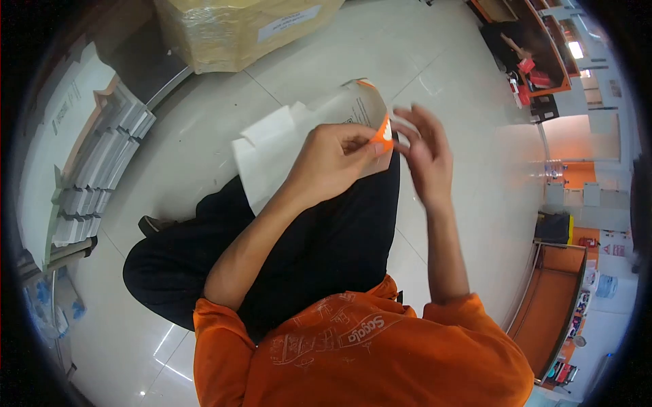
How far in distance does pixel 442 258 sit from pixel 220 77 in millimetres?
655

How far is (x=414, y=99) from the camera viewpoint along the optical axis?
0.943 metres

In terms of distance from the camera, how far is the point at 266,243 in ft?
0.803

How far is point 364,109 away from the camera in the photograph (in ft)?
0.895

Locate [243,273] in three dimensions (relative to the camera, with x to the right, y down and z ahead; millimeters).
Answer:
(-114, 90, 248)

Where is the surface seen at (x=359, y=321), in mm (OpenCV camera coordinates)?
(44, 175, 278)

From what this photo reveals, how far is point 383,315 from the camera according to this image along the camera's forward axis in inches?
9.94

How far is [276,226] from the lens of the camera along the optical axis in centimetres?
22.8

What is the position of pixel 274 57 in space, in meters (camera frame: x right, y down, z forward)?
(-0.160, -0.428, 0.474)

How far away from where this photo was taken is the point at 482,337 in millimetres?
157

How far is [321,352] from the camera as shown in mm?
248

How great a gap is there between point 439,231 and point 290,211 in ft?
0.719

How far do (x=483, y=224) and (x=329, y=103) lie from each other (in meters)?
0.890

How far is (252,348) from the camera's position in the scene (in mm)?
239

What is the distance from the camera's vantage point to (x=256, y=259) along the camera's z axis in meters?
0.254
